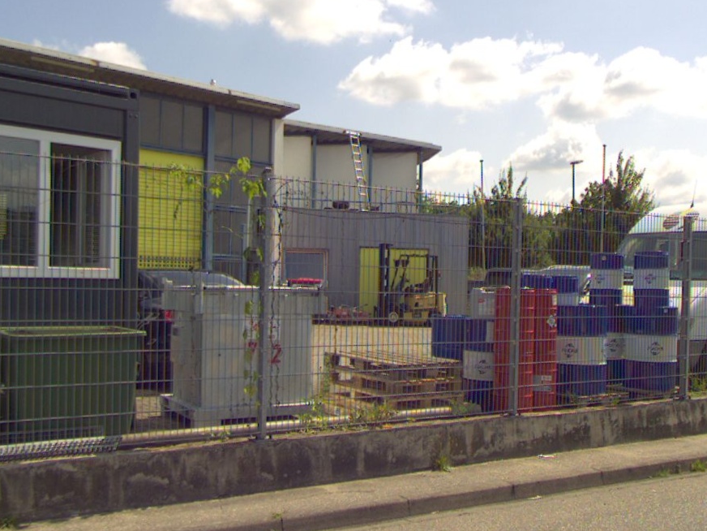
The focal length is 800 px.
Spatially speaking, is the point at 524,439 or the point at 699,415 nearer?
the point at 524,439

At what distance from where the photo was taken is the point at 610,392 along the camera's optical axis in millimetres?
8269

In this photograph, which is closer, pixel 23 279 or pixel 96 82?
pixel 23 279

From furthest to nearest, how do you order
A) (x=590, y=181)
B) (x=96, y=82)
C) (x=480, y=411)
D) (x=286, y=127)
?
(x=590, y=181)
(x=286, y=127)
(x=480, y=411)
(x=96, y=82)

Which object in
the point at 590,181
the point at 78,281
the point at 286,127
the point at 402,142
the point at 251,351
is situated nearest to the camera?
the point at 78,281

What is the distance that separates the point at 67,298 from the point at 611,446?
4.84m

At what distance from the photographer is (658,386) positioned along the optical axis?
8.81 metres

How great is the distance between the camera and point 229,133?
25697 millimetres

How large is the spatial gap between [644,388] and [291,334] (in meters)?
4.36

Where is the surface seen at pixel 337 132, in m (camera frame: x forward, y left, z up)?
(27.90, 0.56, 4.41)

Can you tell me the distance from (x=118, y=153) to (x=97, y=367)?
1.79 metres

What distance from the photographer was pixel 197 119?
22.7m

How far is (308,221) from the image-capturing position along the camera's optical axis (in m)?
25.4

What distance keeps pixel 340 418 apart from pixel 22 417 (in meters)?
2.43

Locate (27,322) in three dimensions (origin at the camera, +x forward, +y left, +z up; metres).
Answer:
(5.07, 2.08, -0.35)

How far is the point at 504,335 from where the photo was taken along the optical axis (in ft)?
23.5

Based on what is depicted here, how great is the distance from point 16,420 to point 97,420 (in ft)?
1.80

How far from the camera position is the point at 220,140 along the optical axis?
2612cm

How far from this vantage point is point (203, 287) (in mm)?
6389

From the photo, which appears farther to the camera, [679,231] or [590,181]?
[590,181]

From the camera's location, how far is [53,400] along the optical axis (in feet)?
17.4

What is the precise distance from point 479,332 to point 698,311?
3741mm

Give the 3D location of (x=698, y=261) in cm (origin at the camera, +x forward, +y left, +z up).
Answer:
(874, -376, 4)
